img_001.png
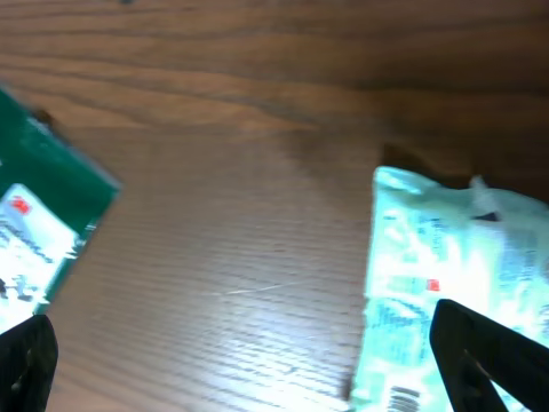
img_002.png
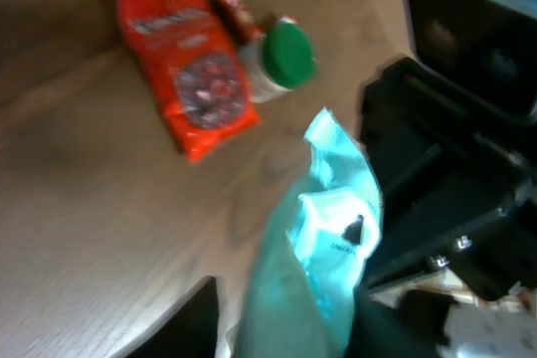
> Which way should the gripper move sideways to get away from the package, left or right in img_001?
right
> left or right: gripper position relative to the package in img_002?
right
